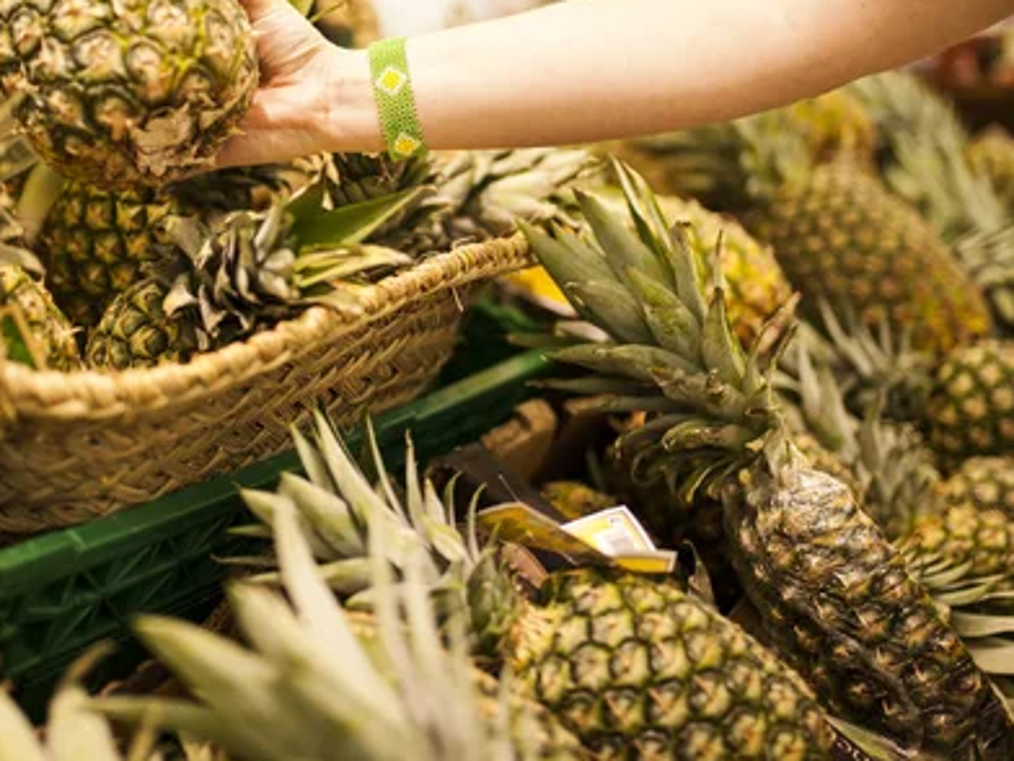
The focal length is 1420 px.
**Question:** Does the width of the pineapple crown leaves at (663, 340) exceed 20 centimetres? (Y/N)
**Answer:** N

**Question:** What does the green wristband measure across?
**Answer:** 1.8 centimetres

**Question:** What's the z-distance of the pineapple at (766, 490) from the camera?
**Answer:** 69.0 centimetres

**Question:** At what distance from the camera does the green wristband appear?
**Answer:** 66.2 centimetres

